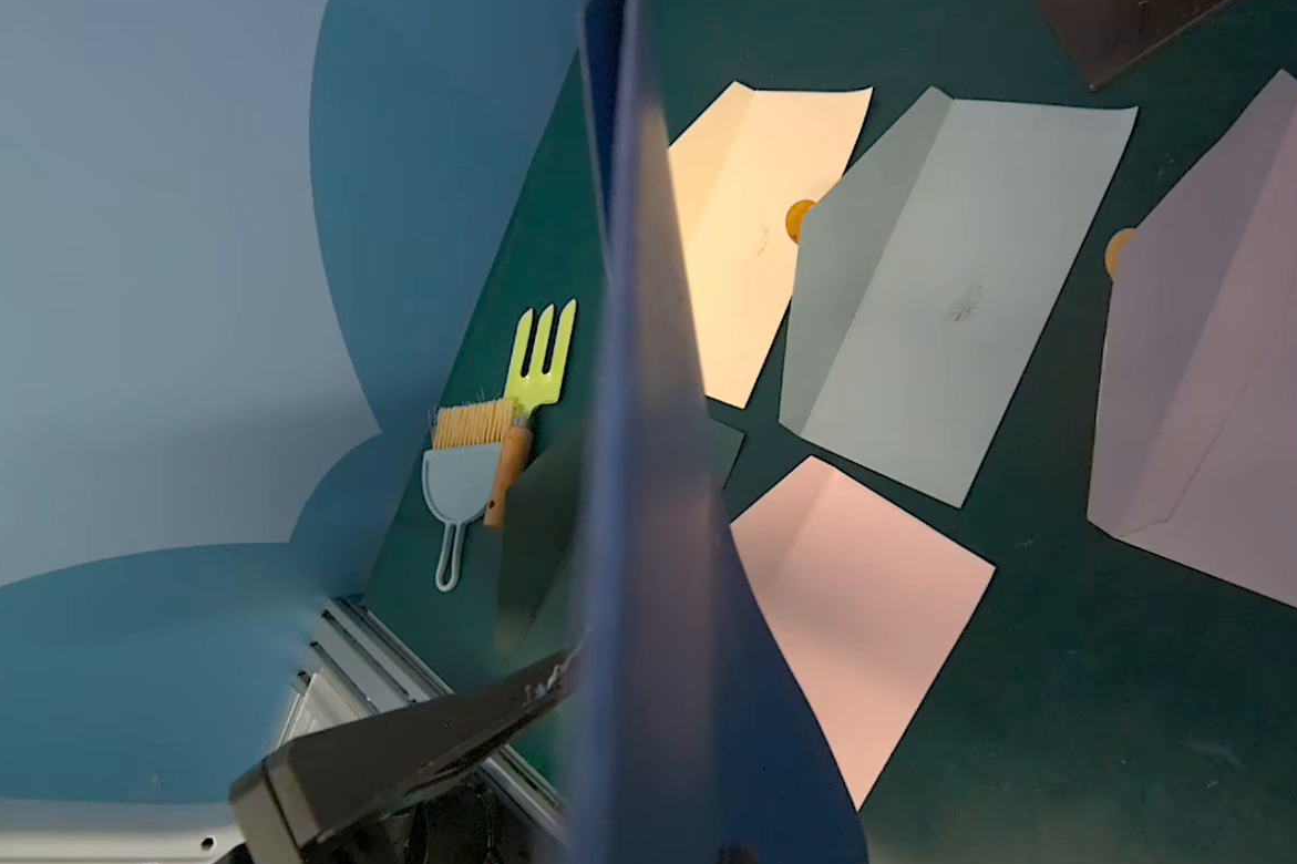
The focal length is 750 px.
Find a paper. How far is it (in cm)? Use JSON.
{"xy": [948, 232], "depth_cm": 44.6}
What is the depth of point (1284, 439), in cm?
32.6
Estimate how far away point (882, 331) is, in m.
0.46
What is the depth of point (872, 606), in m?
0.42
